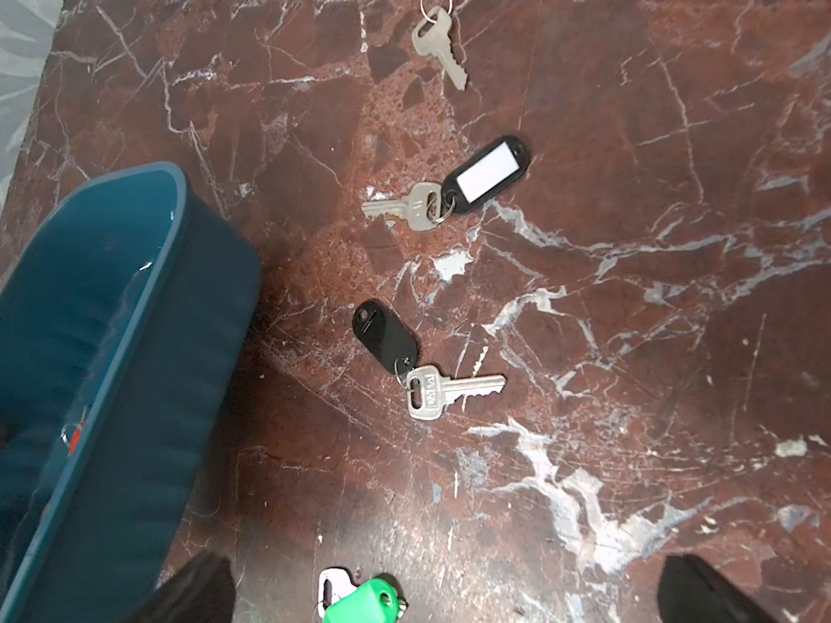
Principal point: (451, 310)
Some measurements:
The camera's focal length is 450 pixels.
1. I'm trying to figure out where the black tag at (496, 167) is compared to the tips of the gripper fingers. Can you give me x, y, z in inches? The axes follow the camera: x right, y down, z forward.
(1.0, -4.7, 5.1)
